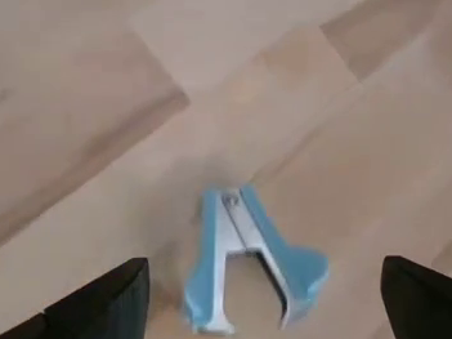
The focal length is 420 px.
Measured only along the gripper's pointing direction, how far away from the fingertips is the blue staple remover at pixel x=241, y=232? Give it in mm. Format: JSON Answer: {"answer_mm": 46}
